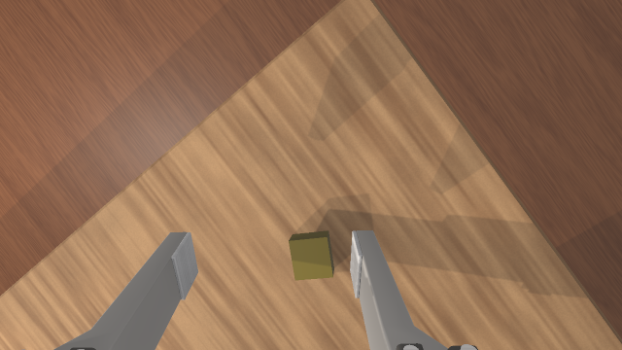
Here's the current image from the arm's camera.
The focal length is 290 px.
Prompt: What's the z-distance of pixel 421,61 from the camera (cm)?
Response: Roughly 85.2 centimeters.

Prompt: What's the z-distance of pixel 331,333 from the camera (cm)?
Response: Roughly 16.6 centimeters.

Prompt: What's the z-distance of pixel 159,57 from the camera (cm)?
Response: Roughly 95.8 centimeters.

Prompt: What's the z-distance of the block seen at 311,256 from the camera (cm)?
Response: Roughly 15.1 centimeters.

